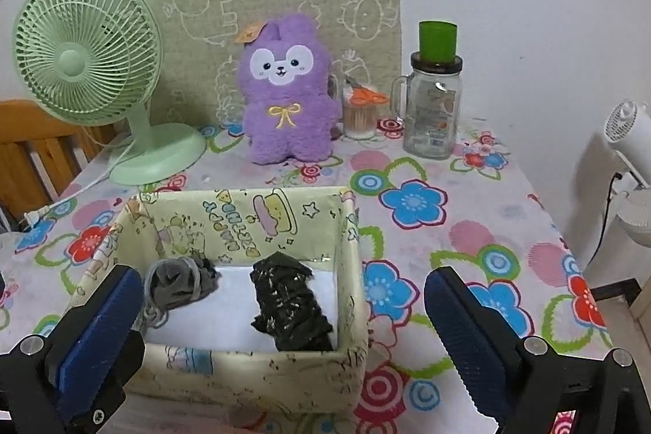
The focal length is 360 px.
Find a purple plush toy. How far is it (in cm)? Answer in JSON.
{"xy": [286, 92], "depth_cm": 47.5}
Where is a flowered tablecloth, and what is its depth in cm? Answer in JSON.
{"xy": [459, 237], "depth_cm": 34.5}
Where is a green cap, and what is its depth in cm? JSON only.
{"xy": [438, 42], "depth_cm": 39.7}
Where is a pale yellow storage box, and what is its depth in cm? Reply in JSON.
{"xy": [263, 375], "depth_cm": 17.1}
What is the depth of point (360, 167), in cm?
47.8
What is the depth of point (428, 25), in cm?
39.8
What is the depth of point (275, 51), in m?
0.489
